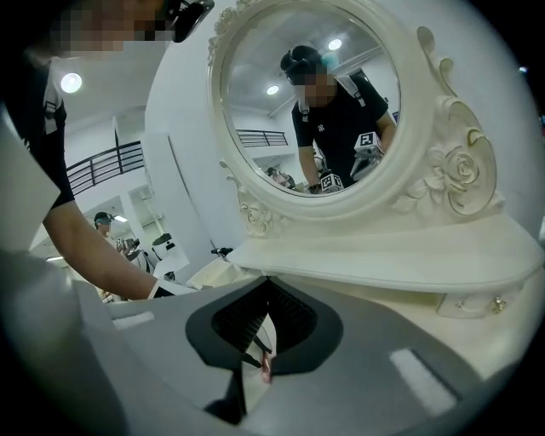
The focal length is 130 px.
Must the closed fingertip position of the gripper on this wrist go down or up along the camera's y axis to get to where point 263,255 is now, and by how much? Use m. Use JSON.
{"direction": "down", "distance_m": 0.062}

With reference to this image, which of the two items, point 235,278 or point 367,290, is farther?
point 235,278

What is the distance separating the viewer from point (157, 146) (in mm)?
805

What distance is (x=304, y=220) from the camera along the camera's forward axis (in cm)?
30.1

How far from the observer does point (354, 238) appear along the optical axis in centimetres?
24.1

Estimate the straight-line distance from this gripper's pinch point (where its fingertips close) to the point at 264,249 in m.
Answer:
0.28

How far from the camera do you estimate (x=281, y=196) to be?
329 millimetres

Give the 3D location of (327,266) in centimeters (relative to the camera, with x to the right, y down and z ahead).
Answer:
(9.9, 9.2, 20.5)

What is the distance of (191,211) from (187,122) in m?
0.67

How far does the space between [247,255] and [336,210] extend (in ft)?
0.95

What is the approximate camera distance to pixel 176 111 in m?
0.63

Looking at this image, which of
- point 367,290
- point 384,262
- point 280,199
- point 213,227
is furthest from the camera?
point 213,227

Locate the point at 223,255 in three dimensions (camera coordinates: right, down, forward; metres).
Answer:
(-0.321, 0.283, 0.820)

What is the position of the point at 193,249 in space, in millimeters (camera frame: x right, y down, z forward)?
(-635, 295, 947)

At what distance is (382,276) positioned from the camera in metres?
0.13

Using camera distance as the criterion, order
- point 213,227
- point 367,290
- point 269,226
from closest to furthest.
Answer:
point 367,290, point 269,226, point 213,227

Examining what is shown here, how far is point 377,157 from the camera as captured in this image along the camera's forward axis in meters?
0.19

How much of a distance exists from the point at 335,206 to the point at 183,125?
0.97 m

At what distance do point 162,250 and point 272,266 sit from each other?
2467 mm

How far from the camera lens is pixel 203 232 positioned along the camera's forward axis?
101.4cm

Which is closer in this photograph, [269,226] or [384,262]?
[384,262]

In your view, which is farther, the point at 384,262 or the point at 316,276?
the point at 316,276

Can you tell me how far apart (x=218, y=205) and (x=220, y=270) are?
377mm

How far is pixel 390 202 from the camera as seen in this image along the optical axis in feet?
0.57

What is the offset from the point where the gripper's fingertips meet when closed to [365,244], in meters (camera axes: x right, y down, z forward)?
(0.186, 0.005, 0.101)

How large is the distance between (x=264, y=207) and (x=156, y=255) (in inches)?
102.07

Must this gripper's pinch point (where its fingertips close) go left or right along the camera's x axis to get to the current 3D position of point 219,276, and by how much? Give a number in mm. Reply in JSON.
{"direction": "left", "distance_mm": 172}
